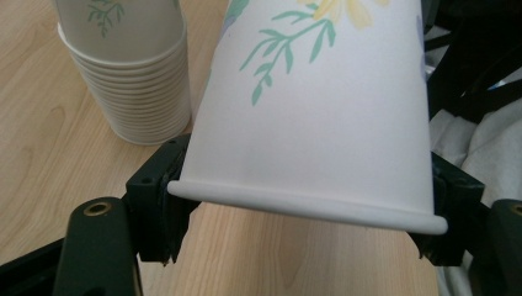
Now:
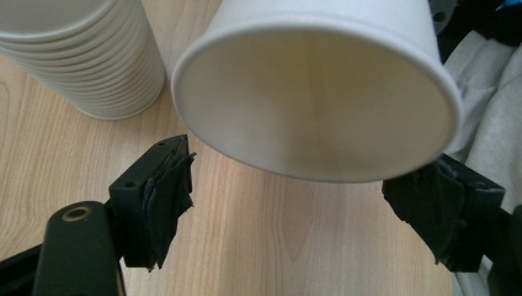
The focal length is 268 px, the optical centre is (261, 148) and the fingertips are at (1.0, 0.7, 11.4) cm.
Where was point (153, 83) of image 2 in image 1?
[181, 118]
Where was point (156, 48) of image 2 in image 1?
[189, 93]
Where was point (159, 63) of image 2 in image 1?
[188, 105]
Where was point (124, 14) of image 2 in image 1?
[176, 62]
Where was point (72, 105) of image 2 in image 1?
[112, 129]
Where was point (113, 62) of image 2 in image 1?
[159, 93]
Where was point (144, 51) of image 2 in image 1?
[181, 91]
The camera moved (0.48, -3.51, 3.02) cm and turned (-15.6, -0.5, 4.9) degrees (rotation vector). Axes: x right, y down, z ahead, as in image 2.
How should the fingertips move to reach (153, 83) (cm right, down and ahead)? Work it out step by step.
Match in image 1: (181, 118)
Lens distortion: small
Corrected for the turn = (181, 118) rotated by (15.6, 0.5, -4.9) degrees = (173, 48)
Parallax in y = 48 − 83 = -35 px
Pixels from centre = 48 − 148 = -100 px
Depth = (focal length × move down − pixels from centre × move ahead) / parallax = (268 × (-3.51) − (-100) × 3.02) / (-35) = (-940.68 − (-302)) / (-35) = -638.68 / (-35) = 18.2 cm
Right of the camera = (x − centre x) × depth / focal length = (153 − 261) × 18.2 / 268 = -7.3 cm
Down from the camera = (y − centre y) × depth / focal length = (83 − 148) × 18.2 / 268 = -4.4 cm
Offset = (right, down, depth) − fingertips = (-7.3, -4.4, 18.2) − (1.0, 0.7, 11.4) = (-8.3, -5.1, 6.8) cm
Is that point where the fingertips would close? no
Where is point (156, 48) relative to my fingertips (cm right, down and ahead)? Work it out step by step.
Match in image 1: (189, 93)
Lens distortion: small
Corrected for the turn = (189, 93) rotated by (15.6, 0.5, -4.9) degrees = (176, 18)
Parallax in y = 18 − 48 = -30 px
Pixels from centre = 18 − 148 = -130 px
Depth = (focal length × move down − pixels from centre × move ahead) / parallax = (268 × (-3.51) − (-130) × 3.02) / (-30) = (-940.68 − (-392.6)) / (-30) = -548.08 / (-30) = 18.3 cm
Right of the camera = (x − centre x) × depth / focal length = (156 − 261) × 18.3 / 268 = -7.2 cm
Down from the camera = (y − centre y) × depth / focal length = (48 − 148) × 18.3 / 268 = -6.8 cm
Offset = (right, down, depth) − fingertips = (-7.2, -6.8, 18.3) − (1.0, 0.7, 11.4) = (-8.2, -7.5, 6.9) cm
Is that point where the fingertips would close? no
